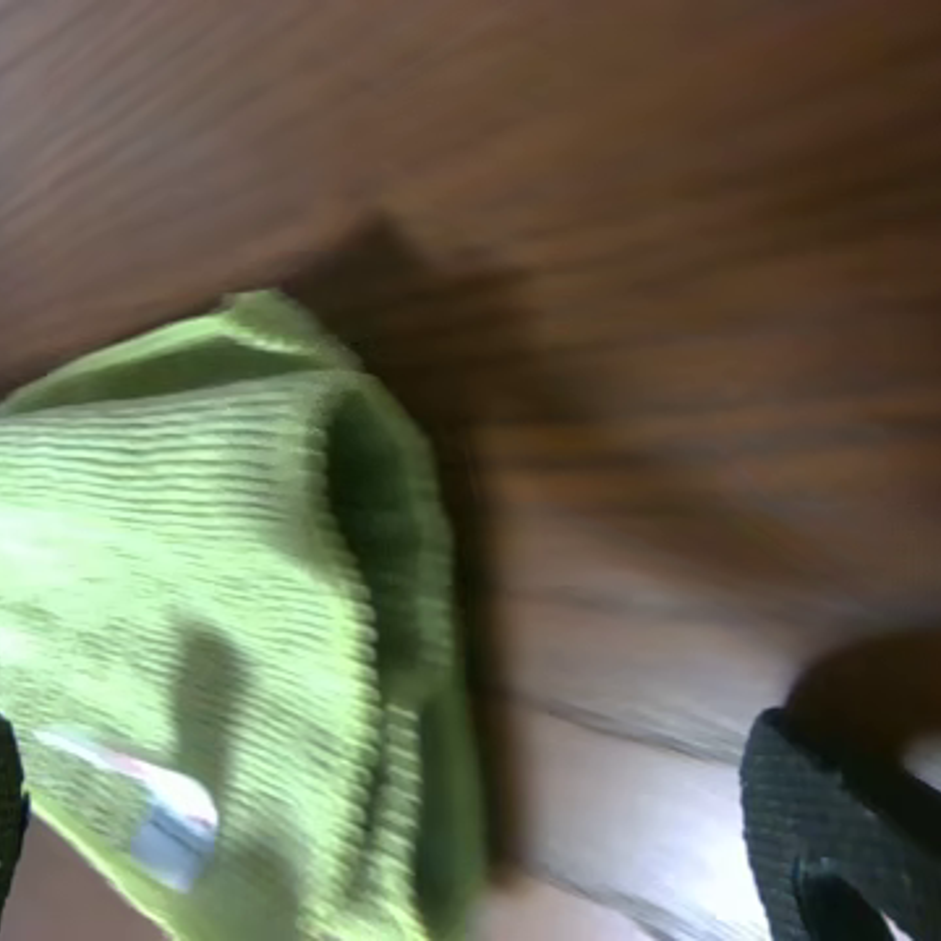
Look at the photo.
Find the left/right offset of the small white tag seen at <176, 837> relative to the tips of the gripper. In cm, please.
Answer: left 3.6
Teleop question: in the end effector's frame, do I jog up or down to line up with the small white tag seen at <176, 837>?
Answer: down
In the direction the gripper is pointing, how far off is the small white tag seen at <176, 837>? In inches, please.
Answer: 1.6
